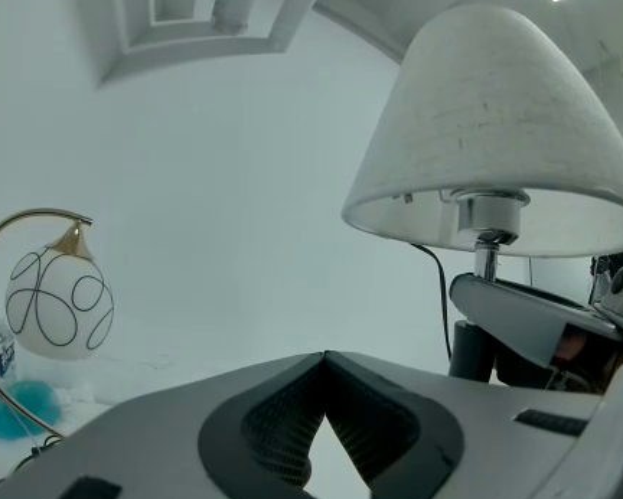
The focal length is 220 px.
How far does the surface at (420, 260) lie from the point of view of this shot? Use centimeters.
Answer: ~82.3 cm.
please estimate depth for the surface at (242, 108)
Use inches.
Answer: ~22.8 in.
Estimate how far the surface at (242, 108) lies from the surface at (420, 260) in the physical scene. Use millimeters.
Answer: ~844 mm.
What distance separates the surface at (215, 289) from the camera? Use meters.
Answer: ~0.503 m.
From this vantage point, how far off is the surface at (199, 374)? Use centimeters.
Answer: ~46.3 cm.
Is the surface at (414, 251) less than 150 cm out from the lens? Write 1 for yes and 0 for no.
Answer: 1
